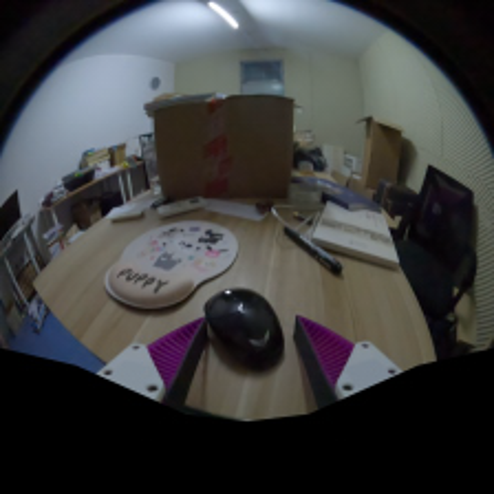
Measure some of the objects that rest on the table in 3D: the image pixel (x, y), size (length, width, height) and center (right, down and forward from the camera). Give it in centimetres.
- black computer mouse: [241, 318], [7.8, 5.4, 4.5], [0.0, 8.1, 17.3] cm

